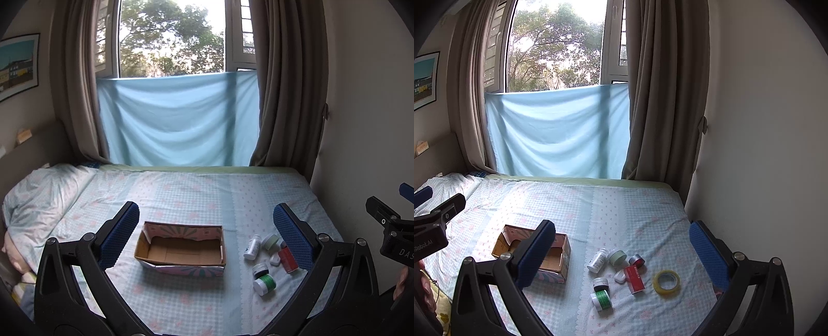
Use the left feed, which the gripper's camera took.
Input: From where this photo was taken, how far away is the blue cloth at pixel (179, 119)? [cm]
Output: 115.2 cm
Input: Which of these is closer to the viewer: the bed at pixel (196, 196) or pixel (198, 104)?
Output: the bed at pixel (196, 196)
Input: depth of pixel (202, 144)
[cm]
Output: 124.7 cm
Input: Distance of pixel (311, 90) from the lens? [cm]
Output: 79.4 cm
